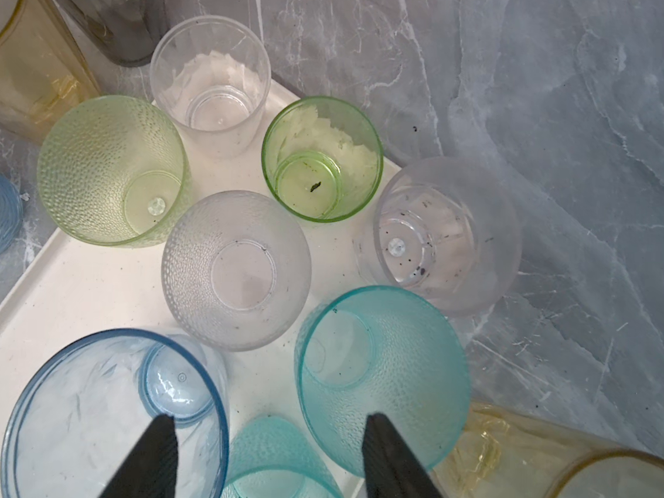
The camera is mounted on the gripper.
Is the light blue tumbler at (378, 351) sitting left or right of the tray at (85, 290) in the photo? -> right
Imagine the robot picked up the light blue tumbler and placed it at the tray at (85, 290). Would it have moved the object closer to the camera or farther from the camera? -> farther
